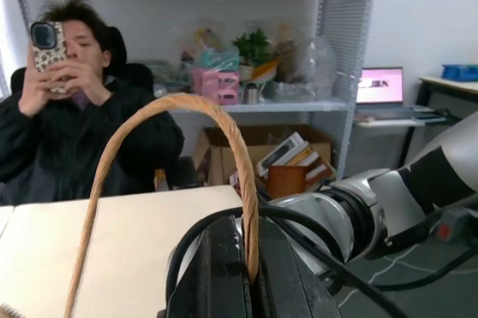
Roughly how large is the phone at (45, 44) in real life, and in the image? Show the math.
Actual size ≈ 7.8 cm
Endpoints: (32, 47), (65, 42)
Size in the image = √((65 - 32)² + (47 - 42)²) = 33 px
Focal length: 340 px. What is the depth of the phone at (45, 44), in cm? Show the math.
Depth = focal length × actual size / size in the image = 340 × 7.8 / 33 = 80.4 cm
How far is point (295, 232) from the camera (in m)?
0.192
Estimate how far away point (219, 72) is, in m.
1.401
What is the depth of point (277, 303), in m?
0.062
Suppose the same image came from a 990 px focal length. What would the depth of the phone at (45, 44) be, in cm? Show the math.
Depth = focal length × actual size / size in the image = 990 × 7.8 / 33 = 234.0 cm
